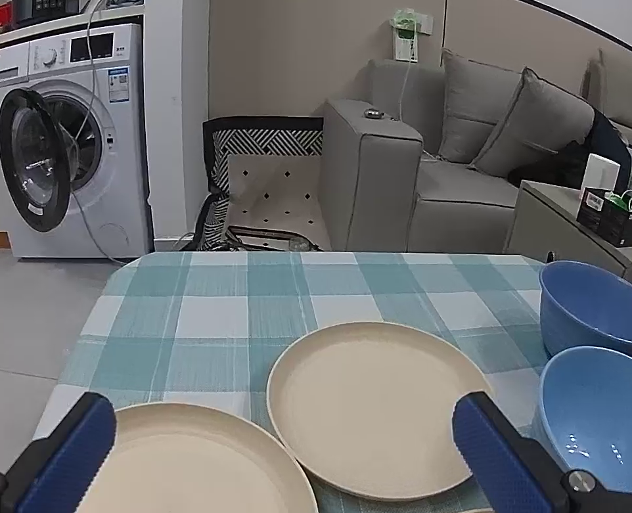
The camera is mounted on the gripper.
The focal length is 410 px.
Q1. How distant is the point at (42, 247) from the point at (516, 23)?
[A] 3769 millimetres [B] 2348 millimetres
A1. [B]

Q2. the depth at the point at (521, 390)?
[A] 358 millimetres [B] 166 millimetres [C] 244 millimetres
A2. [A]

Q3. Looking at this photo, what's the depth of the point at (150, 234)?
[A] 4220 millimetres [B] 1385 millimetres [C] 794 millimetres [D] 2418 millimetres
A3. [B]

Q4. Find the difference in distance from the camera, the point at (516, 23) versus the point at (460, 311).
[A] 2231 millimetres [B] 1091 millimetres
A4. [B]

